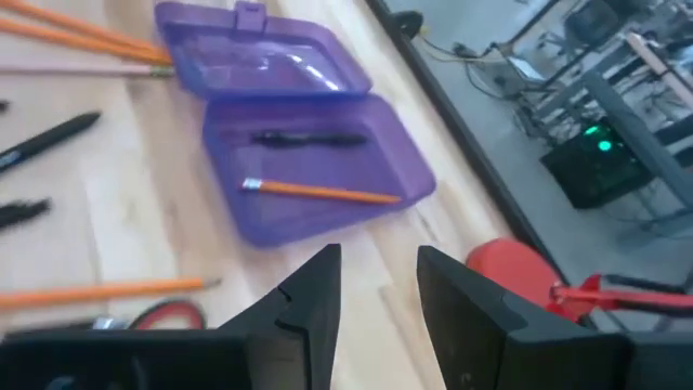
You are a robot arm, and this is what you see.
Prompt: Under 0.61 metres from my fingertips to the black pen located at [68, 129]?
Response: Yes.

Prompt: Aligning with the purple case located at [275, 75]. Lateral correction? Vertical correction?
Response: The offset is 0.095 metres left and 0.046 metres up.

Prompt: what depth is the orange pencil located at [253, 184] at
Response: Depth: 0.307 metres.

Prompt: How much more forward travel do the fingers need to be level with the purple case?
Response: Around 0.326 metres to go.

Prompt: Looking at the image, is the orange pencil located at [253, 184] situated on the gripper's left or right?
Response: Left.

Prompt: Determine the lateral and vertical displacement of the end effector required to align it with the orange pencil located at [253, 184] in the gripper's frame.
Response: The sideways and vertical offset from the gripper's axis to the orange pencil located at [253, 184] is 0.094 metres left and 0.041 metres down.

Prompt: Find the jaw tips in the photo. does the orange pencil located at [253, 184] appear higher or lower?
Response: In the photo, the orange pencil located at [253, 184] appears higher than the jaw tips.

